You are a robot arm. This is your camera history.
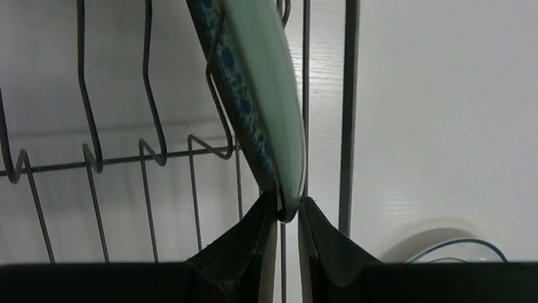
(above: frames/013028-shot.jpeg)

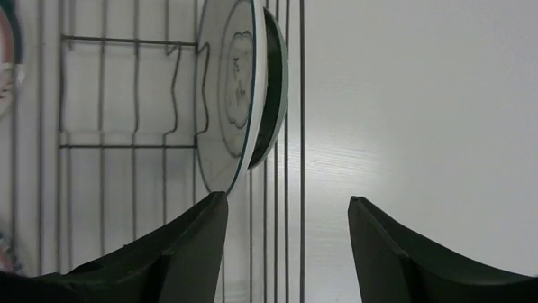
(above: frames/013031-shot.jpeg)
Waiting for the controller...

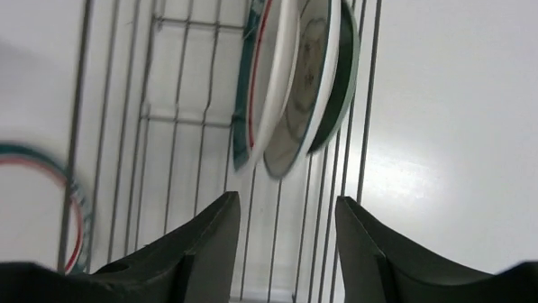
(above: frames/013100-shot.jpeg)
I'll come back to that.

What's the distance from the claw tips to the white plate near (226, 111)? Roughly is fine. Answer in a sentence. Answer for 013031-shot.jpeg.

The white plate near (226, 111) is located 0.18 meters from the end effector's fingertips.

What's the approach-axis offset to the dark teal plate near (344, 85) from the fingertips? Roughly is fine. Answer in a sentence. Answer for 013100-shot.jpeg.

For the fingertips to be even with the dark teal plate near (344, 85), the arm must advance 0.14 meters.

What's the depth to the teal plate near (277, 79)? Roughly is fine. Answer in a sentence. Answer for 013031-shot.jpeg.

From where the picture was taken, the teal plate near (277, 79) is about 0.27 meters away.

